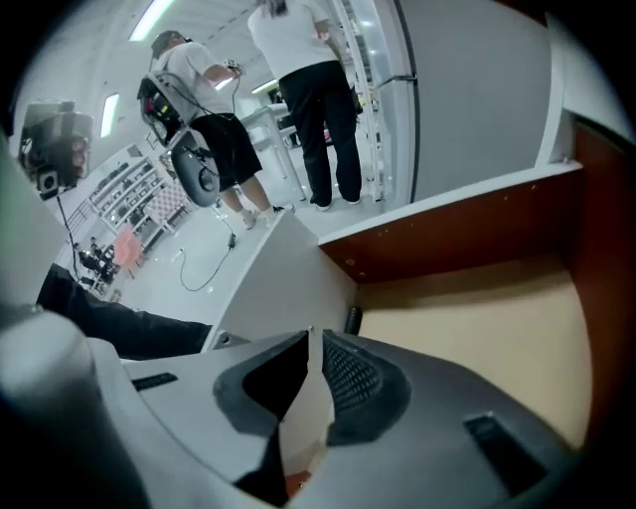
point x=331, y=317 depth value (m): 0.18
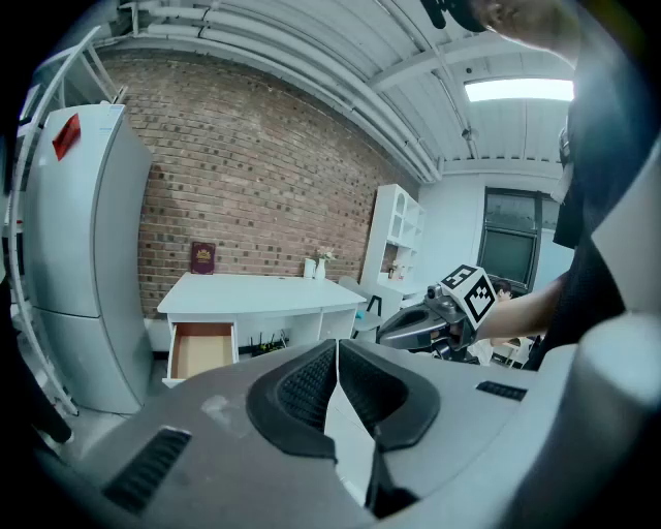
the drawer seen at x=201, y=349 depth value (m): 0.58
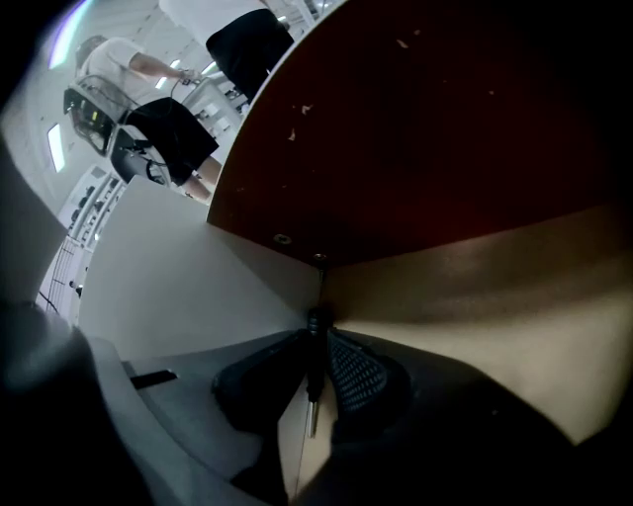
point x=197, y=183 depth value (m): 0.81
